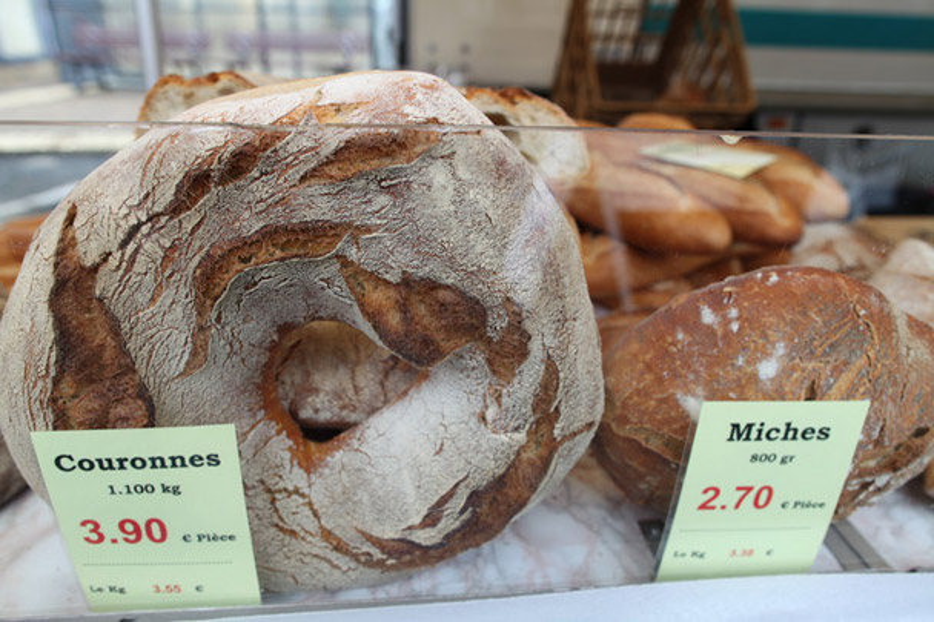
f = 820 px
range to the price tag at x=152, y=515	39.5 centimeters
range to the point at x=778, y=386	41.8 centimeters
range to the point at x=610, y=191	50.0 centimeters
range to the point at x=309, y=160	34.3 centimeters
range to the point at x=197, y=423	39.1 centimeters
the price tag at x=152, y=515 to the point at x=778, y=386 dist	31.6 centimeters
